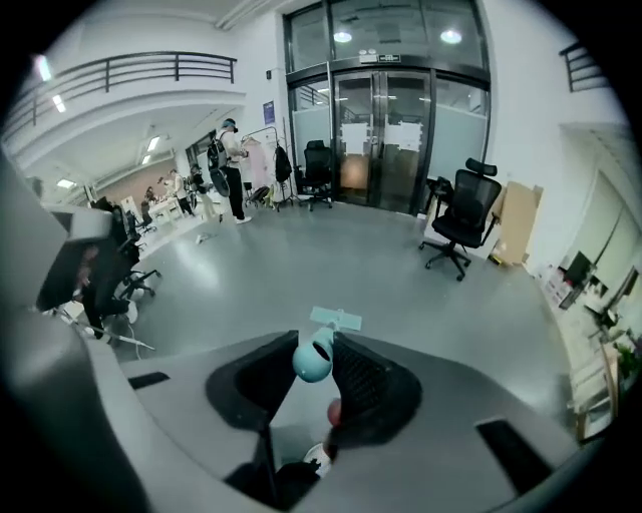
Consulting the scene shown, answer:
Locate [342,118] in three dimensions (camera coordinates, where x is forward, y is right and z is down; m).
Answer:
(2.328, 0.415, -2.651)

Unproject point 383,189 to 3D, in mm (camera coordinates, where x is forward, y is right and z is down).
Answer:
(2796, 1263, -1328)

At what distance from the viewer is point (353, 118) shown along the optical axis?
7.399 feet

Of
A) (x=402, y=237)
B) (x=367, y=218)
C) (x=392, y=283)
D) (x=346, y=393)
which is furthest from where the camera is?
(x=367, y=218)

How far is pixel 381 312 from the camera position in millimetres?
1118

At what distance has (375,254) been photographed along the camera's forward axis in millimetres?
1721

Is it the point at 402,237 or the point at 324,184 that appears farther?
the point at 324,184

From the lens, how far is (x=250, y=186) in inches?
117.40

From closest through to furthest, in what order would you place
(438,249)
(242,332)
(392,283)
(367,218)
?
(242,332) < (392,283) < (438,249) < (367,218)

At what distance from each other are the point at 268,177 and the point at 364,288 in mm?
3095

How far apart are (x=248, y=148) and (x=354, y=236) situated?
281.4cm

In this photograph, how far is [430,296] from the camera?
3.925ft

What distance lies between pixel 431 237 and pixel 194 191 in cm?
517.8

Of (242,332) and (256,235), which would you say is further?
(256,235)

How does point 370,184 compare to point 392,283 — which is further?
point 370,184

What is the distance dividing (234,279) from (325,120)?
10.722 feet

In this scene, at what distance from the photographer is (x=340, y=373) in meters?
0.090

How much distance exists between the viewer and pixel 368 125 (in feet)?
7.307

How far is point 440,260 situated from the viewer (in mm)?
1605

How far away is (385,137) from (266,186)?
2.536m

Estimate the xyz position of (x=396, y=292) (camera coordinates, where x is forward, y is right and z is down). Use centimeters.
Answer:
(126.7, 68.2, 33.1)

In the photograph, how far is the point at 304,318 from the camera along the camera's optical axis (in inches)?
43.61

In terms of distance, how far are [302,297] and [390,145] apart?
2950mm
